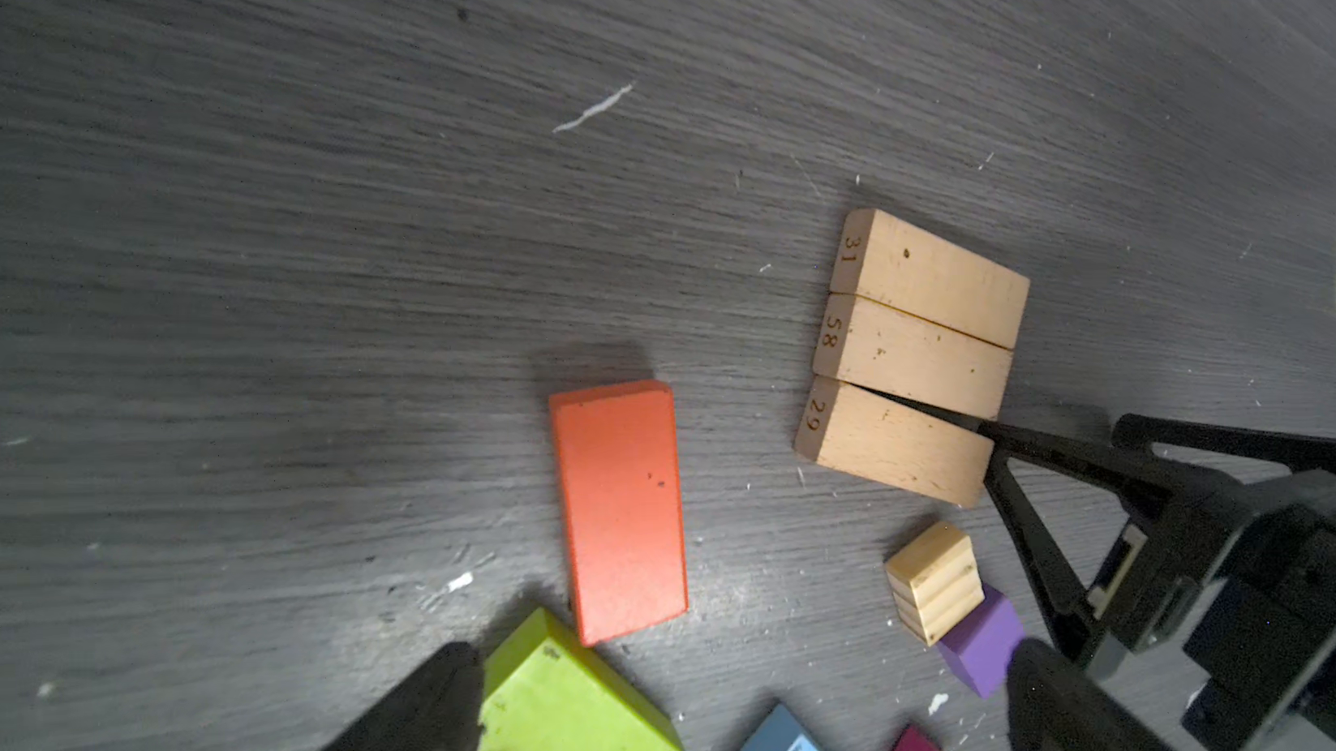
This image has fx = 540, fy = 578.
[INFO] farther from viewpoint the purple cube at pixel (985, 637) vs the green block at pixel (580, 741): the purple cube
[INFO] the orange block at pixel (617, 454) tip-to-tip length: 6 centimeters
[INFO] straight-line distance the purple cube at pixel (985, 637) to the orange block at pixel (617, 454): 16 centimeters
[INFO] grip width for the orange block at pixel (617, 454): 3 centimeters
